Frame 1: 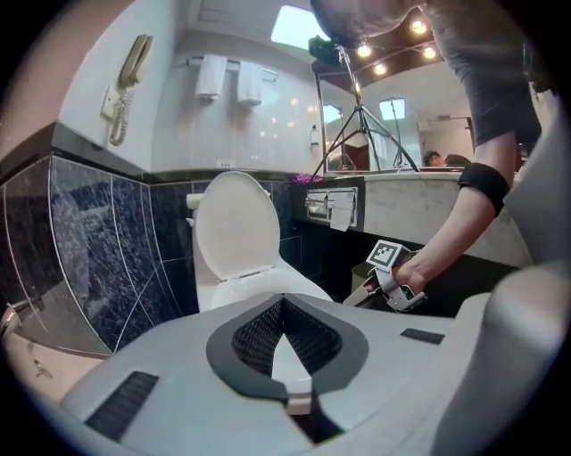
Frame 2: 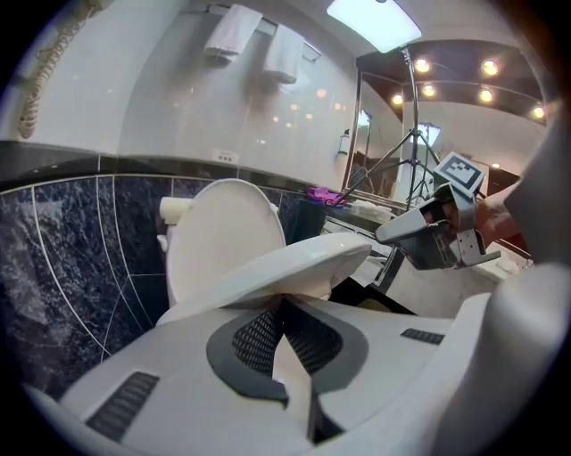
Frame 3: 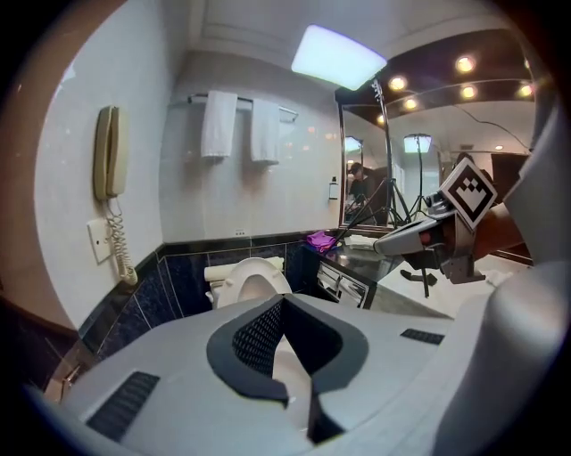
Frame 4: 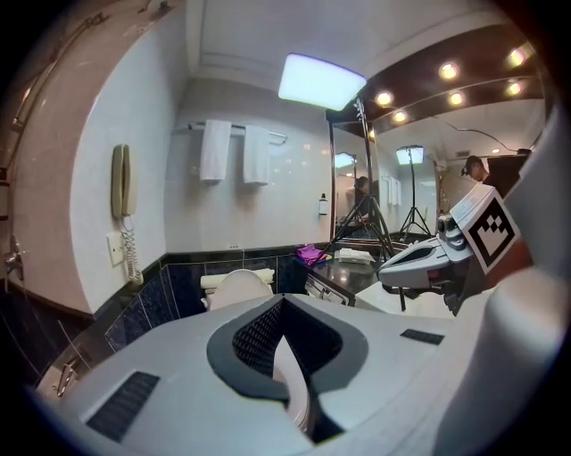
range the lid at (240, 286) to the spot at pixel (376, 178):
122.7 cm
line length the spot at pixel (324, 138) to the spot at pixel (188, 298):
154.9 cm
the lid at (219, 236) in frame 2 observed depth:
34.0 cm
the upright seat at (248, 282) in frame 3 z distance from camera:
56.8 cm
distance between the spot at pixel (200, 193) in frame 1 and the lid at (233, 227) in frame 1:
31.0 cm
